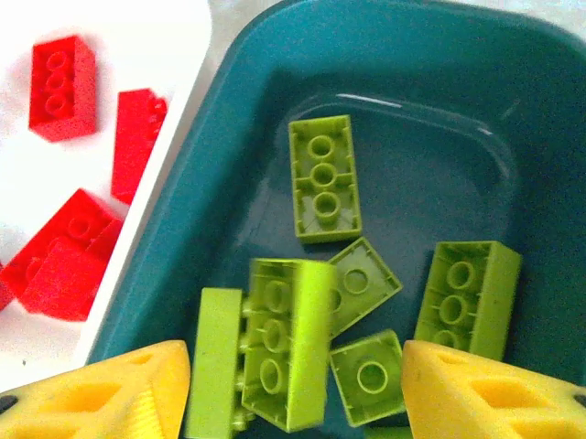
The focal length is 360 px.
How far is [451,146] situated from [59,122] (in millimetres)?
231

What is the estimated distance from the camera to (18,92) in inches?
9.35

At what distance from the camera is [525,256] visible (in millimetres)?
167

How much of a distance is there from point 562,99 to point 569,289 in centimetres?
8.1

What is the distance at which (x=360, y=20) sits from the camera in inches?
6.65

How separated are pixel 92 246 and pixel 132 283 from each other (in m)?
0.06

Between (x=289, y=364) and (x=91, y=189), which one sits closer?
(x=289, y=364)

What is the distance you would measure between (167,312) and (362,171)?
0.413ft

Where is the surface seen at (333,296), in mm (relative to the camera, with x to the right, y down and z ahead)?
(20, 36, 177)

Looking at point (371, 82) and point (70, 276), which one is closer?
point (70, 276)

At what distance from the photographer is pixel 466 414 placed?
6.1 centimetres

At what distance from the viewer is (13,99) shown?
236 mm

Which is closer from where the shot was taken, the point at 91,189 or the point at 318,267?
the point at 318,267

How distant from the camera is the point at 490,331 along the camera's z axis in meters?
0.15

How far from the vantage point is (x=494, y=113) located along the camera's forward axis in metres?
0.18

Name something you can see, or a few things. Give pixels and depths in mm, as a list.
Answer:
- dark teal container [230, 137]: 174 mm
- white container [157, 37]: 224 mm

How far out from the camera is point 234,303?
0.535 feet

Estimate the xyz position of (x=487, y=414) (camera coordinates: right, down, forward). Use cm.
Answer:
(3.2, 3.1, 5.8)
